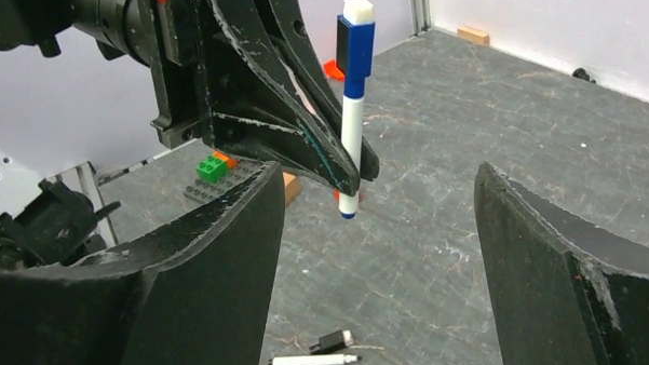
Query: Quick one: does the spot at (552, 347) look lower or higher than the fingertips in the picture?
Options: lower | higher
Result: lower
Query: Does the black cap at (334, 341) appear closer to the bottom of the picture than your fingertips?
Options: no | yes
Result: yes
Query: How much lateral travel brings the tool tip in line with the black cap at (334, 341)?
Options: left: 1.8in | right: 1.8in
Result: left: 1.8in
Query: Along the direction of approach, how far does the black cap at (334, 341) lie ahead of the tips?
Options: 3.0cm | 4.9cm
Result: 3.0cm
